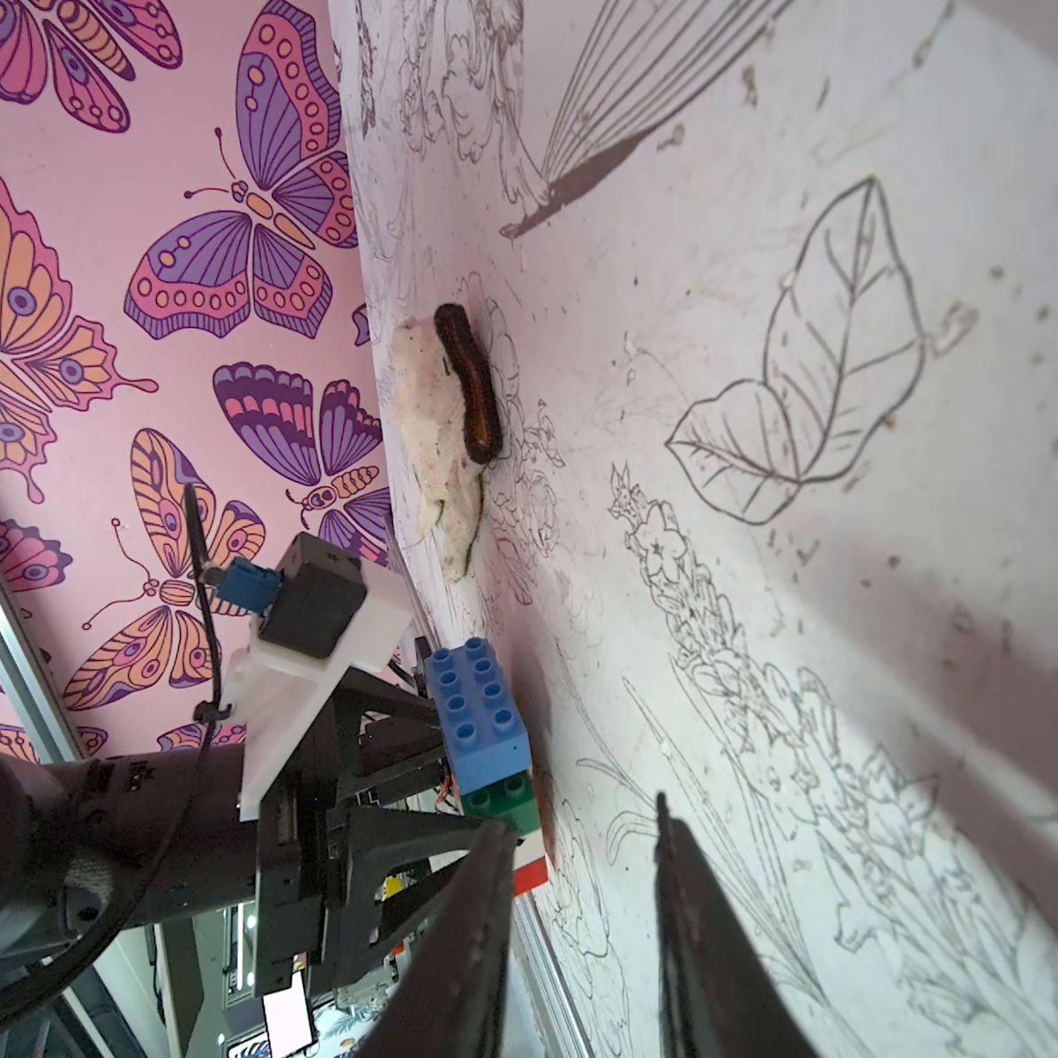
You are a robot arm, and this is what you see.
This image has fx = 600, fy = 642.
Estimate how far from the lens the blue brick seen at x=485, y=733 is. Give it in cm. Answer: 24.8 centimetres
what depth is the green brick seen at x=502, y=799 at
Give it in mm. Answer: 265 millimetres
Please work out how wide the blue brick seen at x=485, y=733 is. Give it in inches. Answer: 1.2 inches
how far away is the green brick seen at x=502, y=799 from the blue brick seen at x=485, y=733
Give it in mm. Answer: 37 millimetres
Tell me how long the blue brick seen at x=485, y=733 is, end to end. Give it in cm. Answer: 6.5 centimetres
